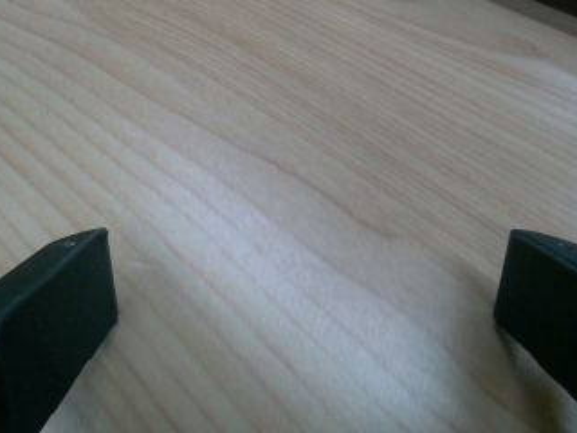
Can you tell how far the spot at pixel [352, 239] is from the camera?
Its depth is about 10.5 cm.

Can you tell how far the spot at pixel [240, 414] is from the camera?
Its depth is about 8.4 cm.

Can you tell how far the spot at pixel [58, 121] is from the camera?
Its depth is about 11.9 cm.

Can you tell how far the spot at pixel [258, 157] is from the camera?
Its depth is about 11.5 cm.

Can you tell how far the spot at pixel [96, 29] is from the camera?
Its depth is about 13.9 cm.

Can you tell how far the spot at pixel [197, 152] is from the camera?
Its depth is about 11.5 cm.

